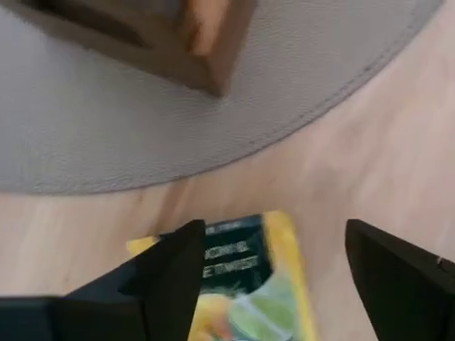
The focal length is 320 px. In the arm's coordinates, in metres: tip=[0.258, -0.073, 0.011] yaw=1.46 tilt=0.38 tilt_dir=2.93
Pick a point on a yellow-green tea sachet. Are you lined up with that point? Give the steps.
Yellow-green tea sachet: at (237, 287)
Going straight down, the gripper lands at: (273, 229)
Error right in the image ≈ -0.015 m
Error up in the image ≈ -0.022 m
Image right, in the arm's axes = (cos(yaw), sin(yaw)) = (cos(1.46), sin(1.46)) = (0.111, 0.994)
Image up, in the arm's axes = (-sin(yaw), cos(yaw)) = (-0.994, 0.111)
Move = error right * image right + error up * image up = -0.015 * (0.111, 0.994) + (-0.022) * (-0.994, 0.111) = (0.020, -0.017) m
Goal = tip + move = (0.258, -0.073) + (0.020, -0.017) = (0.278, -0.090) m
Distance to move = sqrt(0.020^2 + (-0.017)^2) = 0.026 m
Lined up (within 0.02 m)? 0.026 >= 0.02, so no
